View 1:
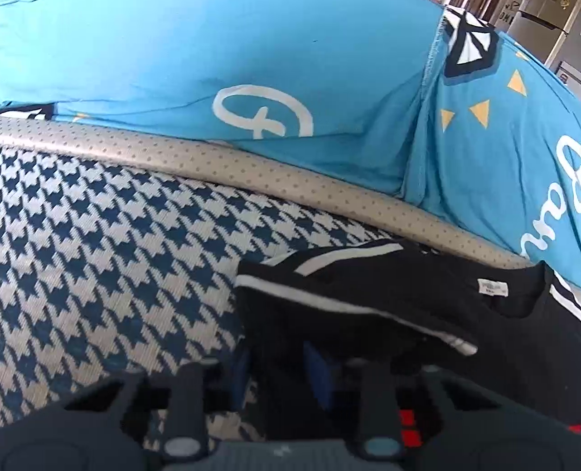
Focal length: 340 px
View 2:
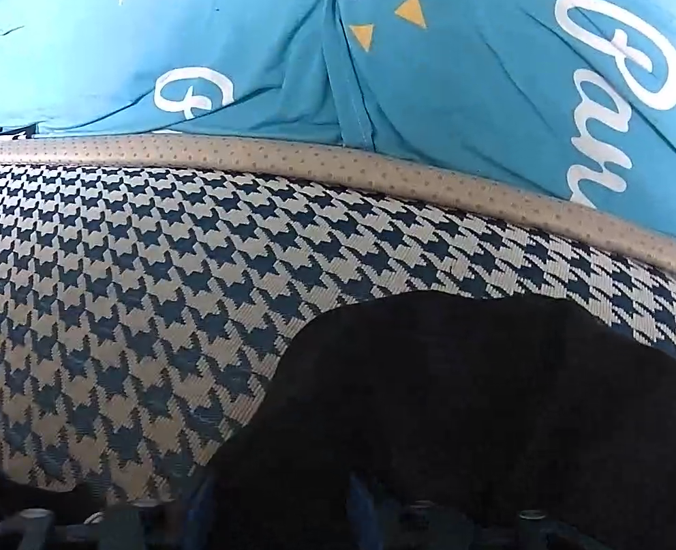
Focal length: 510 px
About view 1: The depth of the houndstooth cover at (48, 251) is 6.7 inches.
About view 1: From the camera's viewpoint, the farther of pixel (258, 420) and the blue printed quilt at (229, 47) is the blue printed quilt at (229, 47).
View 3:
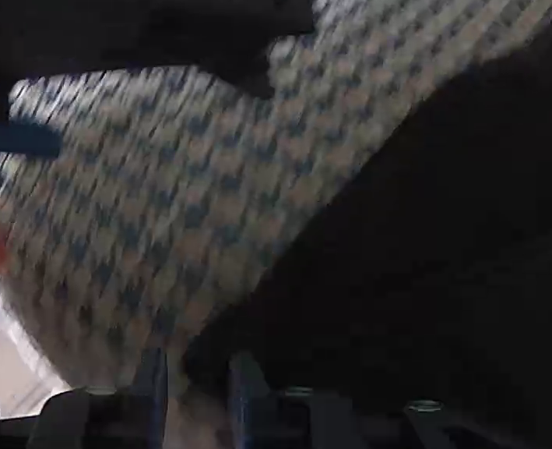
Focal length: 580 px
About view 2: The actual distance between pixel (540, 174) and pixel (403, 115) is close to 3.6 inches.
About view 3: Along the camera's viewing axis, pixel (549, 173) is 7.6 inches out.
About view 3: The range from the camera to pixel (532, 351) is 5.9 inches.
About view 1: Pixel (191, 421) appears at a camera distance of 2.5 inches.
